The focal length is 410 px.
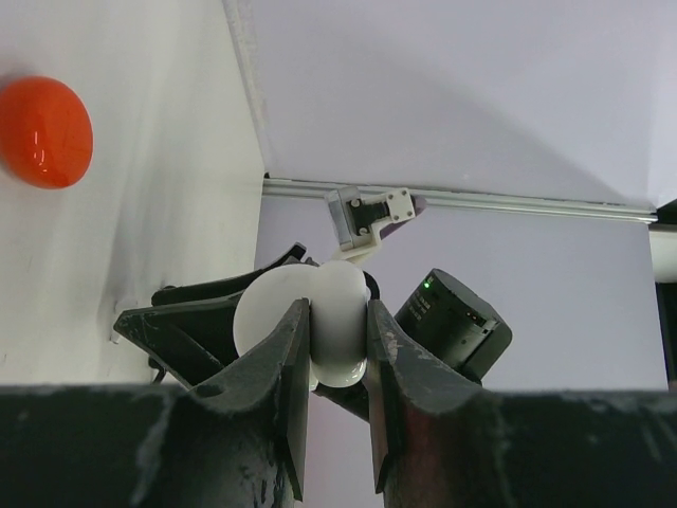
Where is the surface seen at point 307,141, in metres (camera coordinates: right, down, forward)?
(-0.073, -0.216, 0.797)

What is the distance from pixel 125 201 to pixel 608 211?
104.8 cm

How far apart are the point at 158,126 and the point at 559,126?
25.78 inches

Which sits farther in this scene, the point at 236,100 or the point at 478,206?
the point at 478,206

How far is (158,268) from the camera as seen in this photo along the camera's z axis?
352mm

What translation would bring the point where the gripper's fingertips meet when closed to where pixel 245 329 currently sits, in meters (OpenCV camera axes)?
(-0.035, 0.010, 0.006)

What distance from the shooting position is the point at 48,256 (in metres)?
0.21

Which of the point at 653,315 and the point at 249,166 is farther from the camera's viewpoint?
the point at 653,315

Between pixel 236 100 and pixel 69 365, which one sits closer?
pixel 69 365

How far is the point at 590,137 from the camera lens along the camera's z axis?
28.81 inches

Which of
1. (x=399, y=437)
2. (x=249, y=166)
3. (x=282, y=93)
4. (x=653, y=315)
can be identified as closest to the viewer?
(x=399, y=437)

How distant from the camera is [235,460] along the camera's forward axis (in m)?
0.05

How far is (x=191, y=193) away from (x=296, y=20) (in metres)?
0.27

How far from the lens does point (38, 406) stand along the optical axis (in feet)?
0.11

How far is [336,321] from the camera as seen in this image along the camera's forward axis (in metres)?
0.14

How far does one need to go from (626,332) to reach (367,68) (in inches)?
32.10

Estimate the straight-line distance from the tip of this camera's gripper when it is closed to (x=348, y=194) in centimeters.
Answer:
13.5

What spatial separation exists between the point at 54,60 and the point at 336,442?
791 millimetres

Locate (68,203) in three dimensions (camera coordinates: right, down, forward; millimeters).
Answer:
(-151, -27, 222)

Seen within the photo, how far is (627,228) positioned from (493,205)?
34.0cm

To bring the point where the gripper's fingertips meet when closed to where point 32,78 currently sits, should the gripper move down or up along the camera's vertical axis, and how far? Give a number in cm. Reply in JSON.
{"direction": "up", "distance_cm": 9.5}

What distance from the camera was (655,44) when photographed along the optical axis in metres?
0.53

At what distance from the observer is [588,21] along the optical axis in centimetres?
49.8

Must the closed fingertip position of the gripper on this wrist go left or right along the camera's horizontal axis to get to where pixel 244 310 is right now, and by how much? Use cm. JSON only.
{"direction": "left", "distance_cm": 3.6}

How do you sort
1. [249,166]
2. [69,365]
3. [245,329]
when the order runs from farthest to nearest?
[249,166], [69,365], [245,329]

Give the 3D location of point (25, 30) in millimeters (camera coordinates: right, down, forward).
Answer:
(-144, -101, 185)

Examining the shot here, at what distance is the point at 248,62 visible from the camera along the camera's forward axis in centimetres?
59.5
